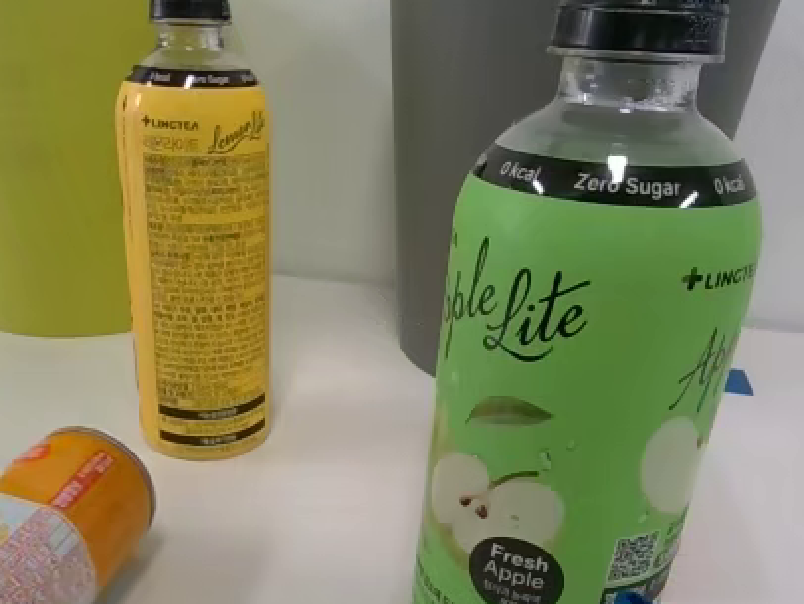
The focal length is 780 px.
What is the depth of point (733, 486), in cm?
36.2
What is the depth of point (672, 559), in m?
0.179
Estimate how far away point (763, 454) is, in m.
0.390
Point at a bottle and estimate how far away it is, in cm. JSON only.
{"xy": [597, 292], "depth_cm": 14.2}
